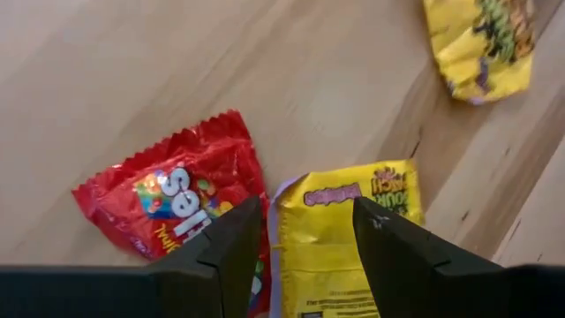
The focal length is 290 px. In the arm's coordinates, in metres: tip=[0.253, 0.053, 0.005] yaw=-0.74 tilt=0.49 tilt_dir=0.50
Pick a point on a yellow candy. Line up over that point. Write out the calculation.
Yellow candy: pixel (344, 230)
Where the gripper would land: (310, 211)
Offset right in the image ≈ 0.014 m
Offset up in the image ≈ -0.008 m
Image right, in the arm's axes = (cos(yaw), sin(yaw)) = (cos(-0.74), sin(-0.74)) = (0.738, -0.674)
Image up, in the arm's axes = (-sin(yaw), cos(yaw)) = (0.674, 0.738)
Move = offset right · image right + offset up · image up = 0.014 · (0.738, -0.674) + (-0.008) · (0.674, 0.738) = (0.005, -0.015) m
Goal = tip + move = (0.253, 0.053) + (0.005, -0.015) = (0.258, 0.038) m
Length of the move = √(0.005² + (-0.015)²) = 0.016 m
Lined up before moving (within 0.02 m)? 0.016 < 0.02, so yes
